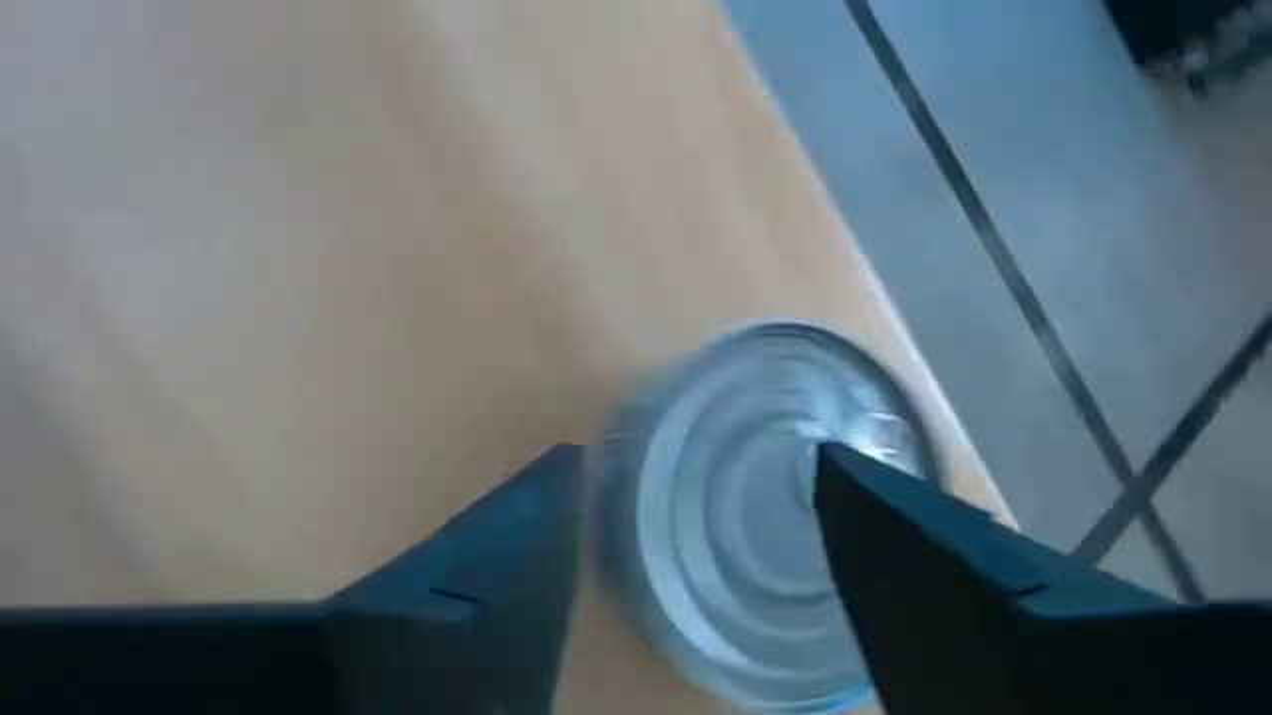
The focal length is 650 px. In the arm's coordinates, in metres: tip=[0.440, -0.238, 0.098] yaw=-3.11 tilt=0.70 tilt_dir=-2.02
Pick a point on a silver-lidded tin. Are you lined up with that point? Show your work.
Silver-lidded tin: pixel (708, 539)
Where the gripper would land if lowered vertically: (660, 477)
Offset right in the picture ≈ 0.012 m
Offset up in the picture ≈ -0.011 m
Picture right, in the arm's axes = (cos(yaw), sin(yaw)) = (cos(-3.11), sin(-3.11)) = (-1.000, -0.032)
Picture up, in the arm's axes = (-sin(yaw), cos(yaw)) = (0.032, -1.000)
Move = offset right × picture right + offset up × picture up = 0.012 × (-1.000, -0.032) + (-0.011) × (0.032, -1.000) = (-0.012, 0.011) m
Target = tip + move = (0.440, -0.238) + (-0.012, 0.011) = (0.428, -0.227) m
Length of the move = √((-0.012)² + 0.011²) = 0.016 m
Lined up (within 0.02 m)? 0.016 < 0.02, so yes
